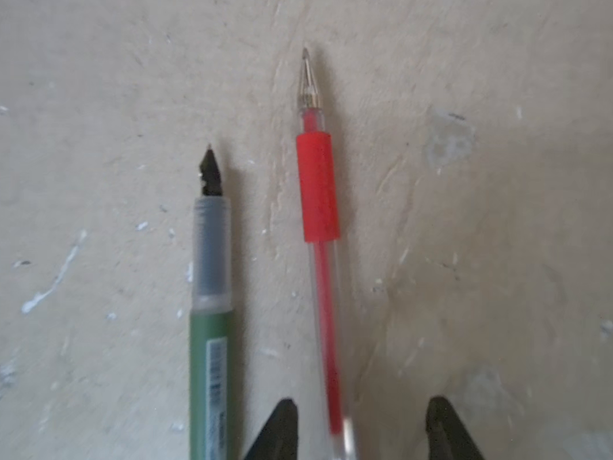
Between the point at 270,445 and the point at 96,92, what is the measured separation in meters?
0.118

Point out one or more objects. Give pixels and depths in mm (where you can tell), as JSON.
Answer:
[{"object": "dark green pen", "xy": [209, 367], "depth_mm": 112}, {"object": "uncapped red-and-clear pen", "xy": [319, 194]}]

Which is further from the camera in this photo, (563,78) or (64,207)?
(64,207)

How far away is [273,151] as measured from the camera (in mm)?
123

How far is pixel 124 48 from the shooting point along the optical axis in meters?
0.137

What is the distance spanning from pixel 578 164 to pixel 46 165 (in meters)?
0.168

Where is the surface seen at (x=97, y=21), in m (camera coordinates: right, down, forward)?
(-0.070, -0.067, 0.140)

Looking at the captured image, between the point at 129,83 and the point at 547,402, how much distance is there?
157 millimetres

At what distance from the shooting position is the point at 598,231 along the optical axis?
101 mm

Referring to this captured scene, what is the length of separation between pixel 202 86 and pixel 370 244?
0.239 ft

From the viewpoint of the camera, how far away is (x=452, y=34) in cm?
11.3

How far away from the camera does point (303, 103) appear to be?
120 mm

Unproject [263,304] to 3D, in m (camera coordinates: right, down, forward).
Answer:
(-0.012, 0.020, 0.120)

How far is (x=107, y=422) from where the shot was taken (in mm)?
129

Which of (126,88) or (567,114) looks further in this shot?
(126,88)

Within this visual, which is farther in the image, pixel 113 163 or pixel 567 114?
pixel 113 163

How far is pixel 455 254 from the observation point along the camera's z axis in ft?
0.357

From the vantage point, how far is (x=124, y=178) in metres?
0.133
